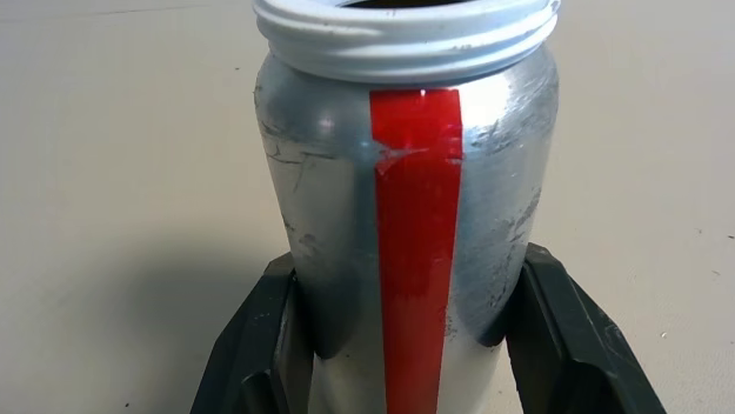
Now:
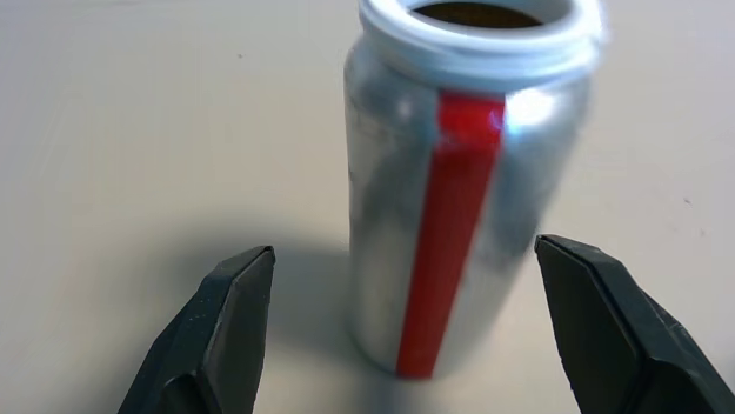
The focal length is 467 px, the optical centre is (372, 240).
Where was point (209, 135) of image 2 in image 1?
[194, 148]
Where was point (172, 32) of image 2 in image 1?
[169, 38]
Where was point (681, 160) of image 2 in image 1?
[720, 170]
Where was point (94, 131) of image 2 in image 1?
[76, 144]
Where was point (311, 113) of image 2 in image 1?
hidden
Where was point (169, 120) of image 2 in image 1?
[154, 132]
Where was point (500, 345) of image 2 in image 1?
[495, 392]
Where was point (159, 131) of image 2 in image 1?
[142, 143]
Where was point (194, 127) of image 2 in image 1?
[179, 139]
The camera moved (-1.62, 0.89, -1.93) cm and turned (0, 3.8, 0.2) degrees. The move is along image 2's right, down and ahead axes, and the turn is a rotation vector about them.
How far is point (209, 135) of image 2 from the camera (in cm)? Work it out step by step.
In image 1: (194, 148)
Lens distortion: small
Without the rotation = (194, 148) rotated by (0, -3.8, -0.2) degrees = (157, 146)
Shift in x = 157 − 209 = -52 px
Pixels from centre = 157 − 372 = -215 px
Depth = (focal length × move right − pixels from centre × move ahead) ÷ shift = (467 × (-1.62) − (-215) × (-1.93)) ÷ (-52) = (-756.54 − 414.95) ÷ (-52) = -1171.49 ÷ (-52) = 22.5 cm
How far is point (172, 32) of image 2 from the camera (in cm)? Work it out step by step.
In image 1: (169, 38)
Lens distortion: small
Without the rotation = (169, 38) rotated by (0, -3.8, -0.2) degrees = (130, 32)
Shift in x = 130 − 172 = -42 px
Pixels from centre = 130 − 372 = -242 px
Depth = (focal length × move right − pixels from centre × move ahead) ÷ shift = (467 × (-1.62) − (-242) × (-1.93)) ÷ (-42) = (-756.54 − 467.06) ÷ (-42) = -1223.6 ÷ (-42) = 29.1 cm
